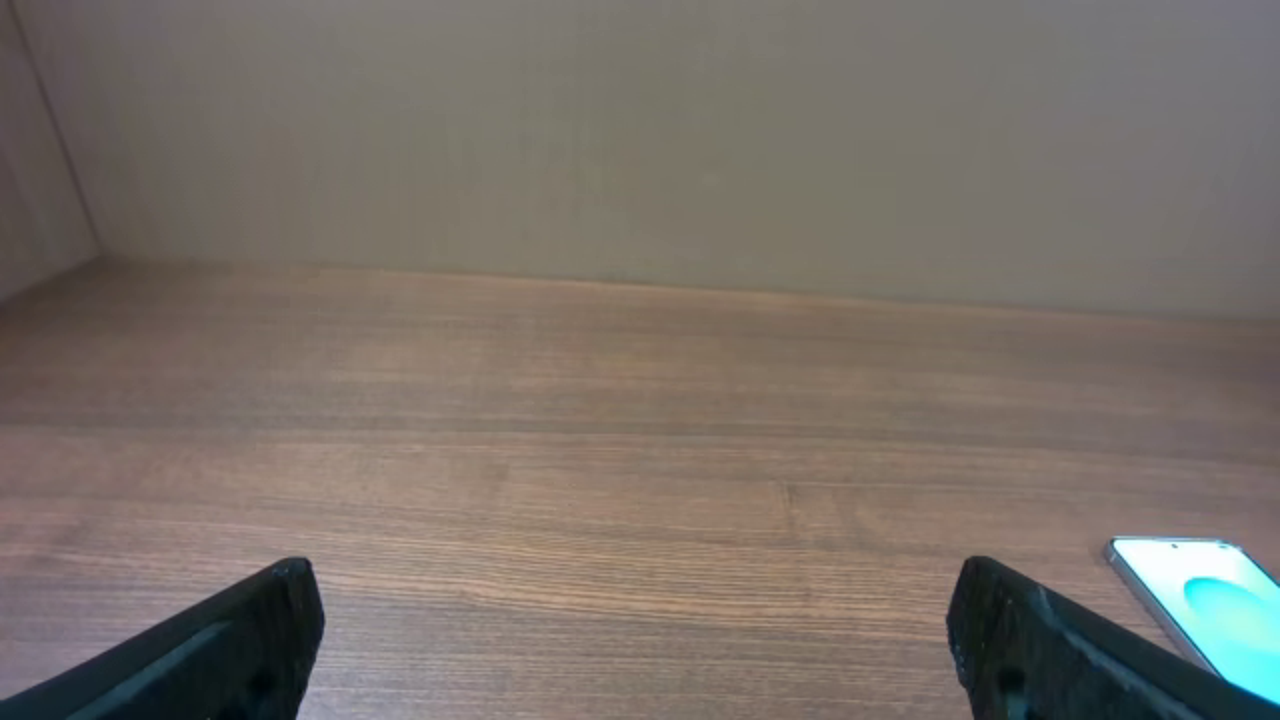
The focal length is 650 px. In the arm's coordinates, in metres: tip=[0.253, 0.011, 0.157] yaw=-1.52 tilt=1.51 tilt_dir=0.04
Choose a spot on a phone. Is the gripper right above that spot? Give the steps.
Phone: pixel (1197, 581)
Going straight down, the gripper lands: below the picture
Offset right in the picture ≈ 0.290 m
Offset up in the picture ≈ 0.161 m
Picture right, in the arm's axes = (cos(yaw), sin(yaw)) = (cos(-1.52), sin(-1.52)) = (0.051, -0.999)
Picture up, in the arm's axes = (-sin(yaw), cos(yaw)) = (0.999, 0.051)
Move = offset right × picture right + offset up × picture up = 0.290 × (0.051, -0.999) + 0.161 × (0.999, 0.051) = (0.176, -0.281) m
Goal = tip + move = (0.253, 0.011) + (0.176, -0.281) = (0.429, -0.270) m
Distance to move = √(0.176² + (-0.281)²) = 0.332 m
Lined up (within 0.02 m)? 0.332 ≥ 0.02, so no
